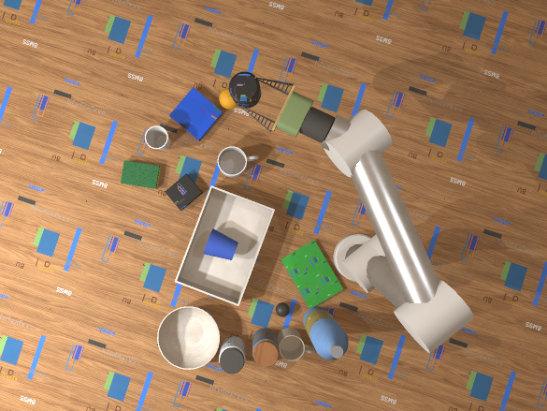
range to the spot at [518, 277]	1.47 m
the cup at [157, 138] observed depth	1.41 m
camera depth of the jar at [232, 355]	1.29 m
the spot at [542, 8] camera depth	1.48 m
